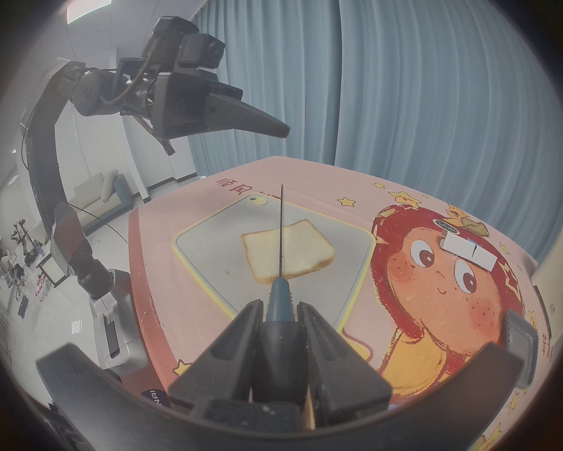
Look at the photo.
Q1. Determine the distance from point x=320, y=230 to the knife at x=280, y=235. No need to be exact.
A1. Roughly 0.06 m

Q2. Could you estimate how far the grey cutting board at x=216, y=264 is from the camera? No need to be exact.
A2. Roughly 0.17 m

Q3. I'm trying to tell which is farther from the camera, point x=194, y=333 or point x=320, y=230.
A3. Point x=320, y=230

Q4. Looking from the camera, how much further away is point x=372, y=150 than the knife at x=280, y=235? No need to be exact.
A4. Roughly 0.54 m

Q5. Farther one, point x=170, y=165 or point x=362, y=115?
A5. Point x=170, y=165

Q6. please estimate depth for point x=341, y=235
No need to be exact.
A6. Roughly 0.20 m

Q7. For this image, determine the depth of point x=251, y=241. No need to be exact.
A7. Roughly 0.19 m

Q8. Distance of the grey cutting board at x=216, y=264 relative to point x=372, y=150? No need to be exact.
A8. Roughly 0.95 m

